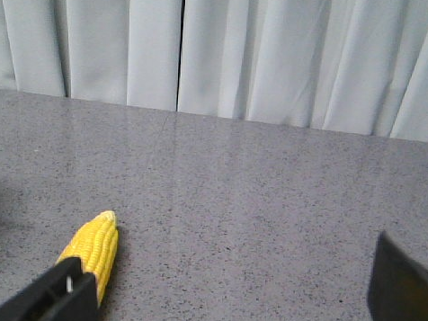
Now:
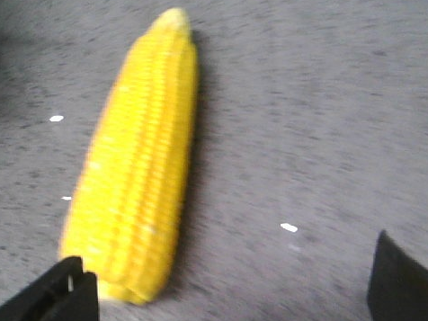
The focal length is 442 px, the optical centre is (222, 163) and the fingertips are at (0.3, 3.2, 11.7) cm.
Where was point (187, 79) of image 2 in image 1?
[113, 247]
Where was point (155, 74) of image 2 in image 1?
[94, 240]
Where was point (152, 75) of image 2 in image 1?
[92, 241]
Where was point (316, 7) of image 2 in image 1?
[194, 221]
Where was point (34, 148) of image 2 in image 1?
out of view
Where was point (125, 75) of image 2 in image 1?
[75, 240]
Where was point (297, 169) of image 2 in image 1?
[171, 306]
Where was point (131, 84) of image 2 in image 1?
[79, 244]
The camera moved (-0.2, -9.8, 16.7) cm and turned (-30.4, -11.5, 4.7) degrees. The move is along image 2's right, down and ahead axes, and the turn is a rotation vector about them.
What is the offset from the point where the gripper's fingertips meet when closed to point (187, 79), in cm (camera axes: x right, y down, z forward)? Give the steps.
In image 1: (113, 247)
Lens distortion: small
Without the rotation = (113, 247) rotated by (30.4, 11.5, -4.7) degrees = (201, 11)
Parallax in y = 11 - 79 = -68 px
Pixels from centre = 11 - 163 = -152 px
Depth = (focal length * move down - pixels from centre * move ahead) / parallax = (442 * (-9.8) - (-152) * 16.7) / (-68) = (-4331.6 - (-2538.4)) / (-68) = -1793.2 / (-68) = 26.4 cm
Right of the camera = (x - centre x) * depth / focal length = (187 - 222) * 26.4 / 442 = -2.1 cm
Down from the camera = (y - centre y) * depth / focal length = (79 - 163) * 26.4 / 442 = -5.0 cm
Offset = (right, down, depth) - fingertips = (-2.1, -5.0, 26.4) - (0.3, 3.2, 11.7) = (-2.4, -8.2, 14.7) cm
If I closed now, would that point be between the fingertips? no
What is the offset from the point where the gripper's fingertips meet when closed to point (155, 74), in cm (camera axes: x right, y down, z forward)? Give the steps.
In image 1: (94, 240)
Lens distortion: small
Without the rotation = (94, 240) rotated by (30.4, 11.5, -4.7) degrees = (181, 6)
Parallax in y = 6 - 74 = -68 px
Pixels from centre = 6 - 163 = -157 px
Depth = (focal length * move down - pixels from centre * move ahead) / parallax = (442 * (-9.8) - (-157) * 16.7) / (-68) = (-4331.6 - (-2621.9)) / (-68) = -1709.7 / (-68) = 25.1 cm
Right of the camera = (x - centre x) * depth / focal length = (155 - 222) * 25.1 / 442 = -3.8 cm
Down from the camera = (y - centre y) * depth / focal length = (74 - 163) * 25.1 / 442 = -5.1 cm
Offset = (right, down, depth) - fingertips = (-3.8, -5.1, 25.1) - (0.3, 3.2, 11.7) = (-4.1, -8.3, 13.4) cm
If I closed now, would that point be between the fingertips? no
